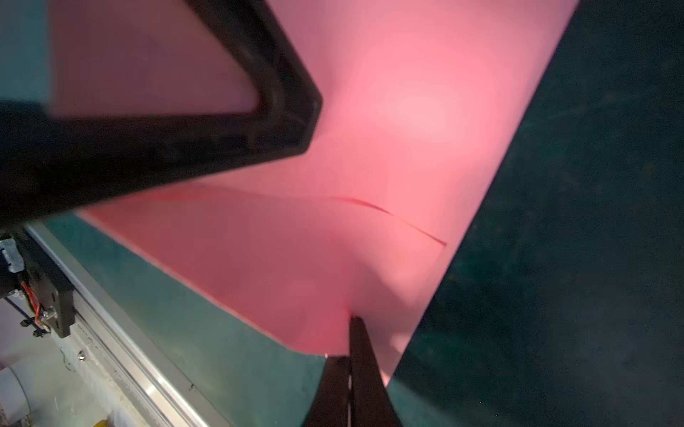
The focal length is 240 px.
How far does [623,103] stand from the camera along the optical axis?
0.05 metres

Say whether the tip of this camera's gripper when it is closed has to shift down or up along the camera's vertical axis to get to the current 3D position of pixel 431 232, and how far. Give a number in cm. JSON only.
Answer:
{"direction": "up", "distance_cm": 4.0}

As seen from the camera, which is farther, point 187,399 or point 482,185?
point 187,399

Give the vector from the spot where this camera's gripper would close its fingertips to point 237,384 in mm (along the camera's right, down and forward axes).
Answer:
(-62, 53, 47)

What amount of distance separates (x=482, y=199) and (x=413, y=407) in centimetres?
8.0

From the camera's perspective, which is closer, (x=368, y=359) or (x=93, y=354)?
(x=368, y=359)

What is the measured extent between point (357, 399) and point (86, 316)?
0.31 meters

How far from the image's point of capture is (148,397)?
20.4 centimetres

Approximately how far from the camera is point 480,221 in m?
0.07

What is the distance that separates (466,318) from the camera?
77mm

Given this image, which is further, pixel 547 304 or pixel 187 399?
pixel 187 399

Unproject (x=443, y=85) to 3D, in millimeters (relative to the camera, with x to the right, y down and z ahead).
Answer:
(25, -27, 61)

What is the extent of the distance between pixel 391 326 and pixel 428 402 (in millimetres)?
31

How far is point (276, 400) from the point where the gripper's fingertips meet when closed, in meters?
0.07

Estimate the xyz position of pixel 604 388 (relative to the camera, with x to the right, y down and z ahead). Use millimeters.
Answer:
(70, 49, 65)

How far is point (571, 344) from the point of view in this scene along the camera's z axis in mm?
66

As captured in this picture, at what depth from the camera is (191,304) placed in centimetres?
14.6

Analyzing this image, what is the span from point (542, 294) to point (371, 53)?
7.7 cm

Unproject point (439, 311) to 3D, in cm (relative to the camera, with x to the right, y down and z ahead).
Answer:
(3.2, 3.6, 8.0)

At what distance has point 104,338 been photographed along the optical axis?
22.1cm

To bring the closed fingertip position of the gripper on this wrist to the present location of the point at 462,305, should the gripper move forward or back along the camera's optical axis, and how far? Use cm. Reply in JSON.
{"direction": "back", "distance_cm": 1.8}

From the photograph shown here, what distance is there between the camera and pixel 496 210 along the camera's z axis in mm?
67

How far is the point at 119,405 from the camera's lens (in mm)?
235

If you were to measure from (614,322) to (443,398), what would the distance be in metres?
0.06

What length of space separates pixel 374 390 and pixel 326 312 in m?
0.04

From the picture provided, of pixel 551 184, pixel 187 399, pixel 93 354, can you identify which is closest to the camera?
pixel 551 184

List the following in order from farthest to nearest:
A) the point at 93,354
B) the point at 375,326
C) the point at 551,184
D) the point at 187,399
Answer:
the point at 93,354 > the point at 187,399 > the point at 375,326 > the point at 551,184
